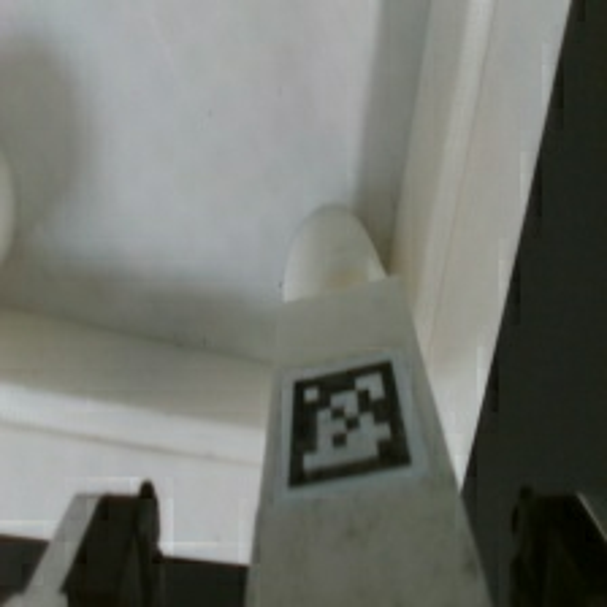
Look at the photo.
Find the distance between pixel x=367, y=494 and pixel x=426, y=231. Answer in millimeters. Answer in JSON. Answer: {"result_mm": 65}
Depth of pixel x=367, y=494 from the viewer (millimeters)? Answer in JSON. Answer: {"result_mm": 65}
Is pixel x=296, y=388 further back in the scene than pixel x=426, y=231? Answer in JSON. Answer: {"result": false}
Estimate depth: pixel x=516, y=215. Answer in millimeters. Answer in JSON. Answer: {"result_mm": 120}
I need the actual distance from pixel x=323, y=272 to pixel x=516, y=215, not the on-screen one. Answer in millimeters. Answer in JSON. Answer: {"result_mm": 55}
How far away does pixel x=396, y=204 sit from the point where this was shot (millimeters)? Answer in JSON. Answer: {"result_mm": 141}
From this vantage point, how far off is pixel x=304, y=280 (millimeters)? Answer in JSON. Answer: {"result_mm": 119}
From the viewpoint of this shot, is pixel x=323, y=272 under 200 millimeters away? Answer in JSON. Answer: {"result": true}
